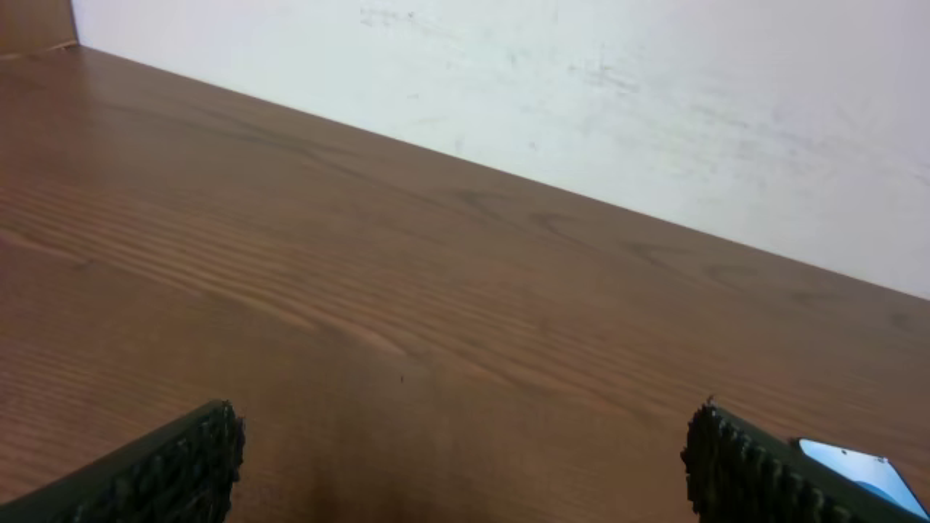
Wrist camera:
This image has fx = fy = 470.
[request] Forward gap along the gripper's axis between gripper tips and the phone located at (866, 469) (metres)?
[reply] 0.158
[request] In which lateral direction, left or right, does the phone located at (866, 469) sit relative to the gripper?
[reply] right
